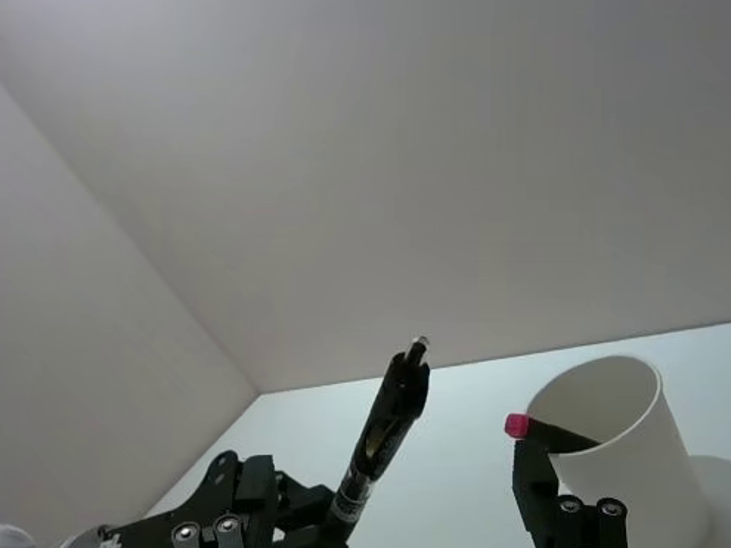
[request] how far the point at (291, 251) from the cup near (619, 458)
[reply] Approximately 53.0 cm.
[request] Work out how far the point at (434, 361) is from the camera's viewpoint.
[reply] I'd estimate 73.4 cm.
[request] As seen in the photo, which lies farther from the camera: the cup near (619, 458) or the point at (198, 464)?
[reply] The point at (198, 464) is further away.
[request] What's the distance to the point at (291, 251) from the camera position?
[reply] That's 77.2 cm.
[request] Out of the point at (309, 197) and the point at (556, 99), which is closer in?
[reply] The point at (556, 99), I think.
[request] how far apart the point at (40, 479) and the point at (556, 99)
[reply] My estimate is 78.7 cm.
